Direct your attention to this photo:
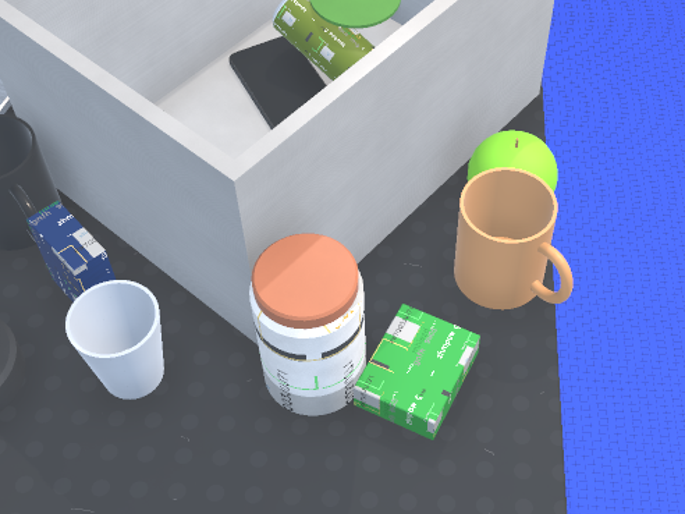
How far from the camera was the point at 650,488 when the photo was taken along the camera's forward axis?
1.552m

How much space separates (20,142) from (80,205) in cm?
7.8

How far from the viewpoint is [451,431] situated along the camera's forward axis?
83.0 centimetres

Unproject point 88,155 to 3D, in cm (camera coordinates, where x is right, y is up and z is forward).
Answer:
(-21.1, 8.5, 87.4)

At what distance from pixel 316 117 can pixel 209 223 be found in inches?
4.66

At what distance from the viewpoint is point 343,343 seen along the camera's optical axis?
0.765 metres

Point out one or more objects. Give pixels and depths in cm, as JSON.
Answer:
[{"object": "mug", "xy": [507, 262], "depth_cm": 84.1}, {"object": "cup", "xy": [119, 329], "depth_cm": 86.3}, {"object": "box", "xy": [70, 251], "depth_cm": 84.1}]

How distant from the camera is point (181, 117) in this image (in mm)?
1041

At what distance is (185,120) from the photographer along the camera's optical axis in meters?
1.039

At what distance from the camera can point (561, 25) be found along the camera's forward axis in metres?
2.166

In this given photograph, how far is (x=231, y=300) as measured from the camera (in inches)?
33.78

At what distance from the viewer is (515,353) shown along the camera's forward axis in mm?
870

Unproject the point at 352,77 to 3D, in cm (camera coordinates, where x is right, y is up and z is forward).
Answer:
(0.8, 13.2, 76.0)

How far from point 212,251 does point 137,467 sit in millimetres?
178

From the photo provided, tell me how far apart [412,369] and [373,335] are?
67 millimetres
